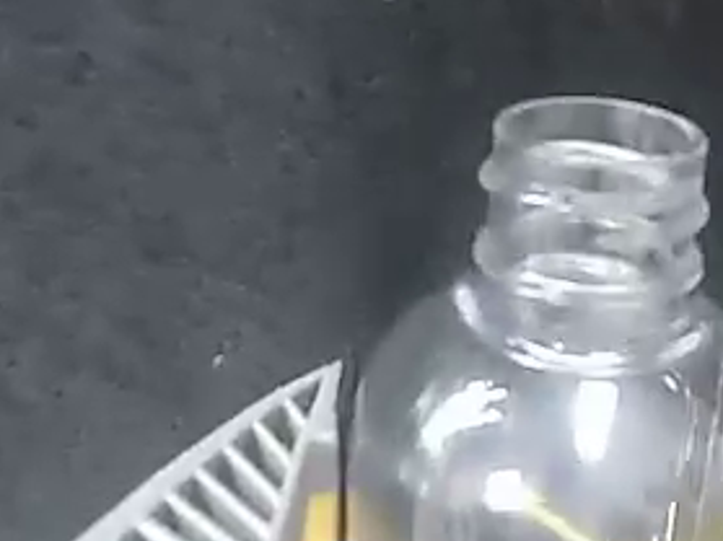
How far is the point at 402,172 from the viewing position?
4.88 inches

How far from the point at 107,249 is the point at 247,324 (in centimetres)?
1.7

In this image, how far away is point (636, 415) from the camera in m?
0.097

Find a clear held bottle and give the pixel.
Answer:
(563, 490)

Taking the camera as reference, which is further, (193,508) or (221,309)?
(221,309)

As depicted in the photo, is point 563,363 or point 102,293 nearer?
point 563,363

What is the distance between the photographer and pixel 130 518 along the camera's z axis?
0.105 metres

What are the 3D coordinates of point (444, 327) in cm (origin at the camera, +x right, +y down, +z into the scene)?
(0.7, 0.5, 10.7)

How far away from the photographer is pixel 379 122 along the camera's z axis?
0.122m

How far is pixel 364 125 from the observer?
123 mm

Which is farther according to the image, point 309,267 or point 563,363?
point 309,267

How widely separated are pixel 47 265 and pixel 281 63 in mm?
37

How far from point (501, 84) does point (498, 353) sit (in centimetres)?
3.1

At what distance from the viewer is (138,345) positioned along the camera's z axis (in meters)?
0.139

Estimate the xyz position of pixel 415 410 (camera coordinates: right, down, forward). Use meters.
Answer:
(0.005, 0.012, 0.105)

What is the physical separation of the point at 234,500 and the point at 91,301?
3.9 centimetres

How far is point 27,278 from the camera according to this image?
0.453 feet

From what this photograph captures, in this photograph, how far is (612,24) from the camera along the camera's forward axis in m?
0.114
